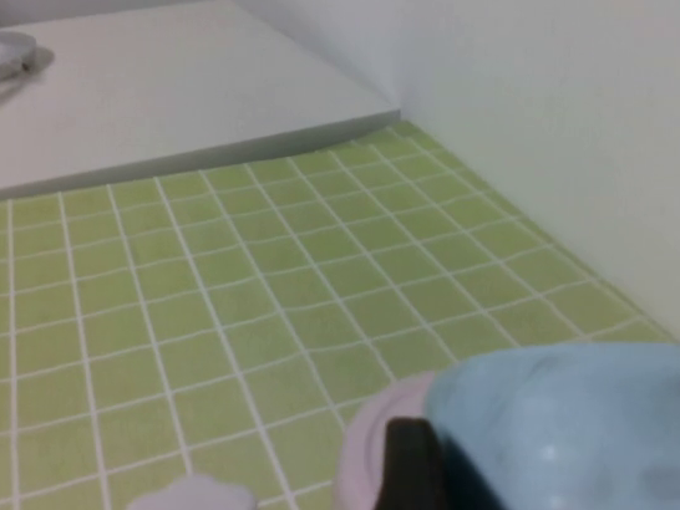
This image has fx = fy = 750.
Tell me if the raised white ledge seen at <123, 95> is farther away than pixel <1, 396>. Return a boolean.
true
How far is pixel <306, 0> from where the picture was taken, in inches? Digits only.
40.3
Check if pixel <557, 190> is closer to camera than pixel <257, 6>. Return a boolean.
true
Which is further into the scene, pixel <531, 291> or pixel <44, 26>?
pixel <44, 26>
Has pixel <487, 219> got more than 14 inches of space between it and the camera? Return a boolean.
true
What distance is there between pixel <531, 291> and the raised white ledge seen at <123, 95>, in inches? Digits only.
24.0
